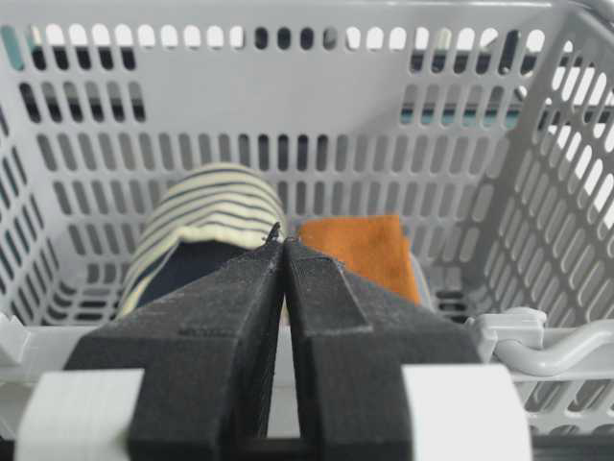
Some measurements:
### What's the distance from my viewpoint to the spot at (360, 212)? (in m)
0.515 meters.

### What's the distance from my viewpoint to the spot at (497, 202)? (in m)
0.514 meters.

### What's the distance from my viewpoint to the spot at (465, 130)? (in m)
0.471 meters.

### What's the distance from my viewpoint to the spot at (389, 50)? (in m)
0.421 meters.

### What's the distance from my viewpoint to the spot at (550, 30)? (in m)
0.408 meters.

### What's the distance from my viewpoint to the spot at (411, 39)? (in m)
0.411 meters.

